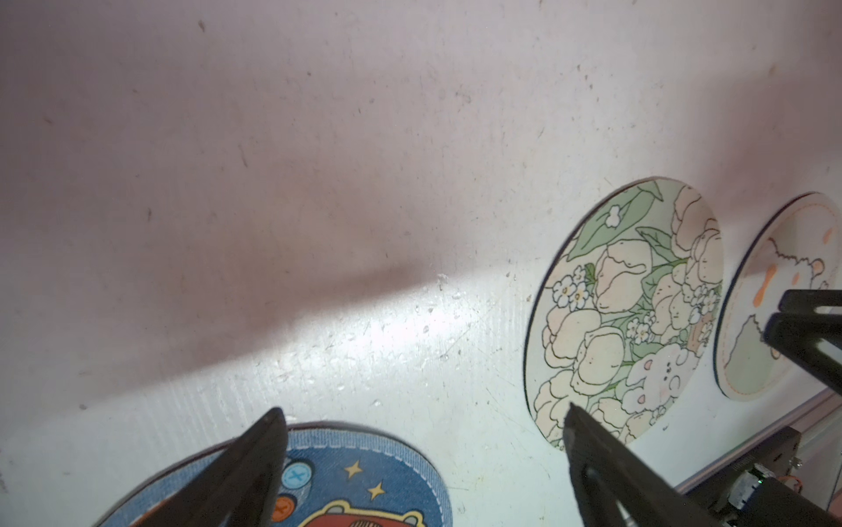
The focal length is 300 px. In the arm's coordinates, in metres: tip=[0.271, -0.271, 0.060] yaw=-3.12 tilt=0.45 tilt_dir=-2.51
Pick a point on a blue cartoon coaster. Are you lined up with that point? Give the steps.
Blue cartoon coaster: at (355, 478)
Spot straight below the gripper: (384, 355)
Gap right in the image ≈ -0.017 m
Gap up in the image ≈ -0.059 m
Image right, in the arm's axes = (cos(yaw), sin(yaw)) = (cos(-3.12), sin(-3.12)) = (-1.000, -0.022)
Image up, in the arm's axes = (-sin(yaw), cos(yaw)) = (0.022, -1.000)
Move = gap right × image right + gap up × image up = -0.017 × (-1.000, -0.022) + (-0.059) × (0.022, -1.000) = (0.016, 0.059) m
New position = tip + move = (0.271, -0.271) + (0.016, 0.059) = (0.287, -0.212) m
Length of the move = √(0.016² + 0.059²) = 0.061 m
Lined up (within 0.02 m)? 0.061 ≥ 0.02, so no
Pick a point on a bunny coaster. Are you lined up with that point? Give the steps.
Bunny coaster: at (627, 302)
Spot straight below the gripper: (384, 355)
Gap right in the image ≈ 0.157 m
Gap up in the image ≈ 0.004 m
Image right, in the arm's axes = (cos(yaw), sin(yaw)) = (cos(-3.12), sin(-3.12)) = (-1.000, -0.022)
Image up, in the arm's axes = (-sin(yaw), cos(yaw)) = (0.022, -1.000)
Move = gap right × image right + gap up × image up = 0.157 × (-1.000, -0.022) + 0.004 × (0.022, -1.000) = (-0.157, -0.007) m
New position = tip + move = (0.271, -0.271) + (-0.157, -0.007) = (0.114, -0.278) m
Length of the move = √((-0.157)² + (-0.007)²) = 0.157 m
Lined up (within 0.02 m)? 0.157 ≥ 0.02, so no
